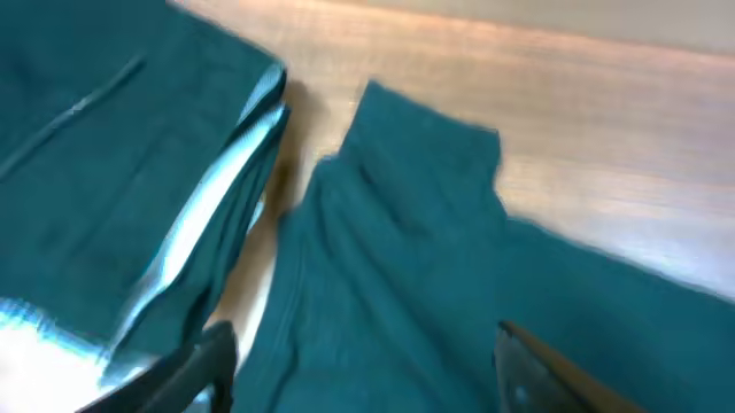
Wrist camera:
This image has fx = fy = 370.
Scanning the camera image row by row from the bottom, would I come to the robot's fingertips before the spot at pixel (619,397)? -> No
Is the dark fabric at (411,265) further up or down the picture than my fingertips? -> Up
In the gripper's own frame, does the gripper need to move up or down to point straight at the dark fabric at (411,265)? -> Down
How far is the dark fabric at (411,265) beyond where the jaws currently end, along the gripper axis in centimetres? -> 18.4cm
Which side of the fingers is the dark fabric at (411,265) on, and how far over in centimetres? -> Right by 3.6cm
